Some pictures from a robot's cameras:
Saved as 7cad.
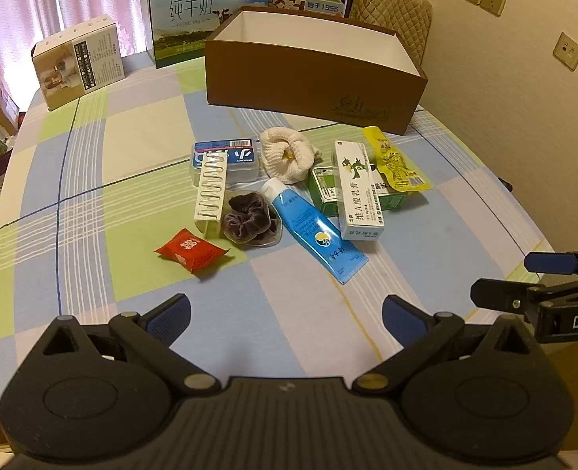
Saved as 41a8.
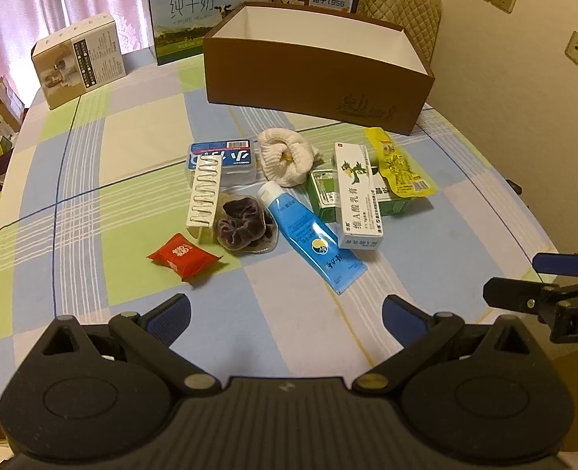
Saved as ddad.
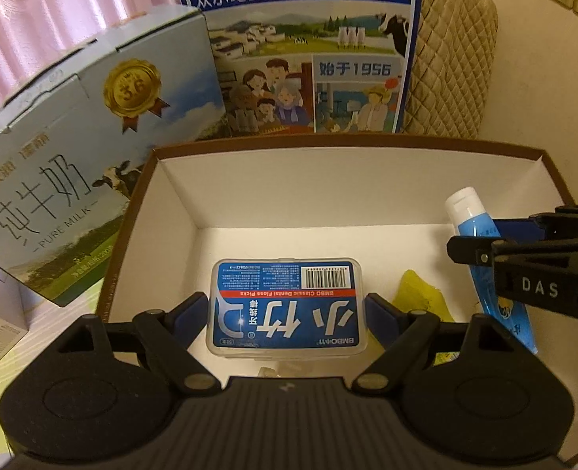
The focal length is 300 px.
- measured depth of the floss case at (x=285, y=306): 144 millimetres.
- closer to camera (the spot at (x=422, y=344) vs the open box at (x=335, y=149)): The spot at (x=422, y=344).
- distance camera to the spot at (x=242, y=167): 225 millimetres.
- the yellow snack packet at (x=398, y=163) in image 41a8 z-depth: 329 millimetres.
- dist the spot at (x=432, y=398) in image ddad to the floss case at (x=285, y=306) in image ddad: 98 millimetres.
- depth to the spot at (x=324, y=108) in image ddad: 309 millimetres.
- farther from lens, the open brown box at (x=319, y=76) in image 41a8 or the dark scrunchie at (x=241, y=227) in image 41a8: The open brown box.
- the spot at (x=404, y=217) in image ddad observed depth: 277 millimetres.
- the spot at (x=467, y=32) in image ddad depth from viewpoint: 401 millimetres.
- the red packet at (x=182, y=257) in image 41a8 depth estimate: 264 millimetres.
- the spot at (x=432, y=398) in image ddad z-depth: 51 millimetres.
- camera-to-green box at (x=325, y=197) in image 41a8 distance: 314 millimetres.
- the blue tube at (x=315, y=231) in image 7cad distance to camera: 320 millimetres.
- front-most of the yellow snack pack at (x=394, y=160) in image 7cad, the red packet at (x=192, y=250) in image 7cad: The red packet.
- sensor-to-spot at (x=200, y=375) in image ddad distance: 63 millimetres.
